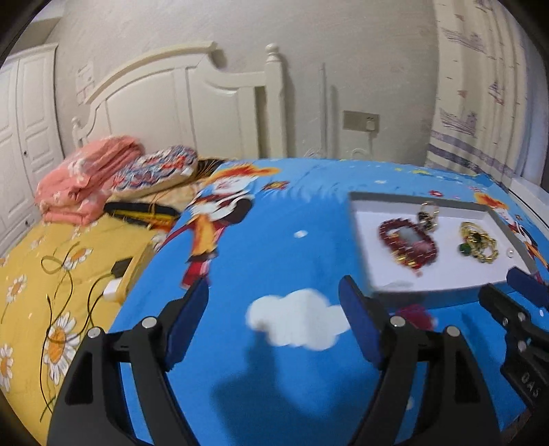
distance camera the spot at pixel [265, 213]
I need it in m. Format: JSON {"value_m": 0.304}
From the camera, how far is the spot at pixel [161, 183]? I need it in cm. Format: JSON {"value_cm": 61.0}
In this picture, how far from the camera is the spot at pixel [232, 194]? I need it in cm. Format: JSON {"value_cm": 35.2}
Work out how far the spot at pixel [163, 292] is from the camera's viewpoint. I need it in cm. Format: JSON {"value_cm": 19.2}
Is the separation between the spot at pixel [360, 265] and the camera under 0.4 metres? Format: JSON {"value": true}
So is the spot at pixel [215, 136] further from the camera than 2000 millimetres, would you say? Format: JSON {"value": false}
